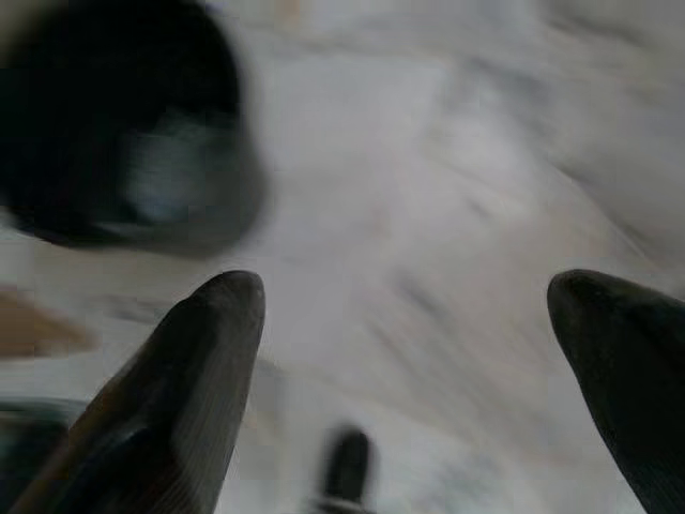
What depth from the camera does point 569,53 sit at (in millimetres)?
889

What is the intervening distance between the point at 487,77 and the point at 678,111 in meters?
0.382

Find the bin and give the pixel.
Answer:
(119, 119)

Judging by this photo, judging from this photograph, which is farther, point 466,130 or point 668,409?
point 466,130

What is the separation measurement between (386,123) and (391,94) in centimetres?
6.1

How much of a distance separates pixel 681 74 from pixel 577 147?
0.245 metres

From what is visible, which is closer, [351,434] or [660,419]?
[660,419]

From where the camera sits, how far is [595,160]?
879 mm

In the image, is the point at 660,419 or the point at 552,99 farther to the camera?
the point at 552,99

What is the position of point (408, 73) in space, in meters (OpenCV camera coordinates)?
(0.143, -0.365, 0.892)

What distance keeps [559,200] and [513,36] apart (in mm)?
353

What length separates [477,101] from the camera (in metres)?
0.886

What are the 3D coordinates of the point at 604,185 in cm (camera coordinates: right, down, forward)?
(54.0, -13.1, 87.7)

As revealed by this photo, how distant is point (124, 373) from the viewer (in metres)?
0.062

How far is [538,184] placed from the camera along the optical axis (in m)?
0.880

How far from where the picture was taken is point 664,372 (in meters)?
0.064

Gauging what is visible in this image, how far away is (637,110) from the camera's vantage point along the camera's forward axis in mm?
873

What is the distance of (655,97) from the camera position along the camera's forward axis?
0.869 m
